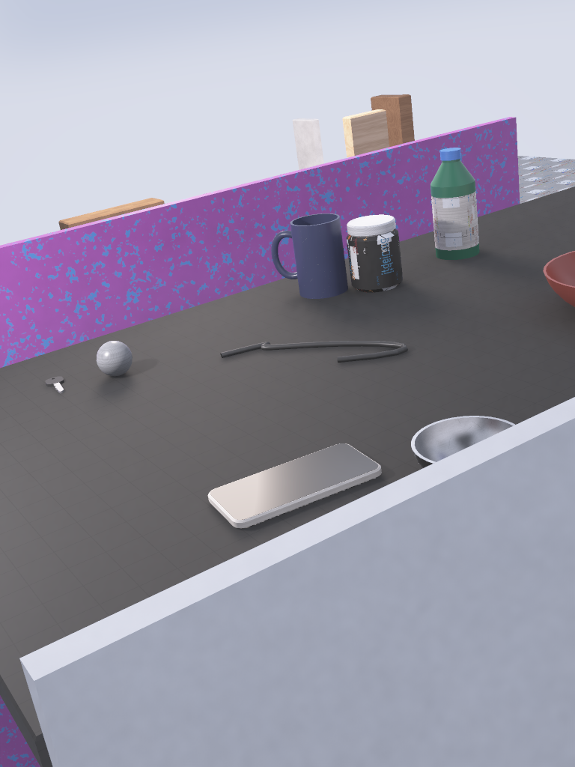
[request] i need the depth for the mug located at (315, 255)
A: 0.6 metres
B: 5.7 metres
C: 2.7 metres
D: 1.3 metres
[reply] D
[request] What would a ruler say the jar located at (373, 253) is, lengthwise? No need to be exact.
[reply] 0.1 metres
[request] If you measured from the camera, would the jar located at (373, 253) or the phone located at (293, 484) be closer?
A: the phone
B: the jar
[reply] A
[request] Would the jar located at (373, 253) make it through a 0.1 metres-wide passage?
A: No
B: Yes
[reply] B
